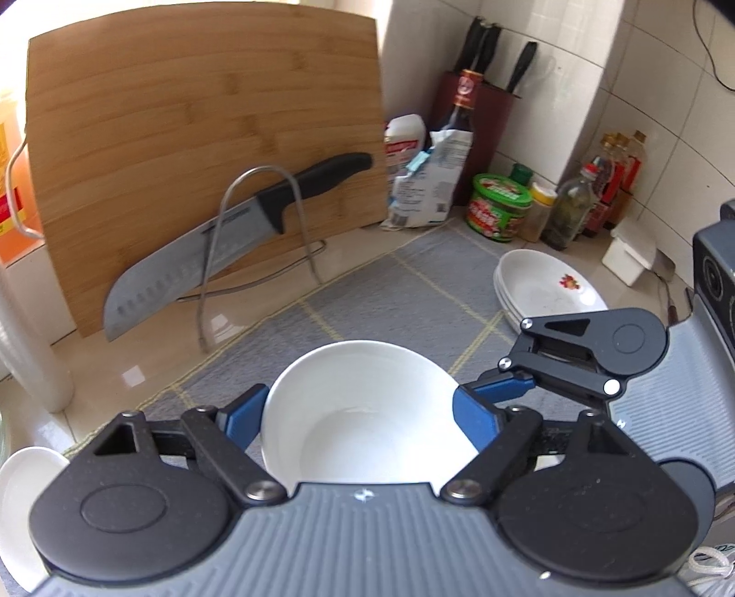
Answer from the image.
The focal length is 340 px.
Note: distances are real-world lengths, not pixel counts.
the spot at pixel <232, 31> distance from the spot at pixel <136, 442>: 302 millimeters
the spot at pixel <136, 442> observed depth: 70 millimeters
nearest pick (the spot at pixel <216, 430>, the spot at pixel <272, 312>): the spot at pixel <216, 430>
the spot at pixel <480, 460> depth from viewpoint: 67 millimeters
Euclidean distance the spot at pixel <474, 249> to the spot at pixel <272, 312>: 315 millimeters
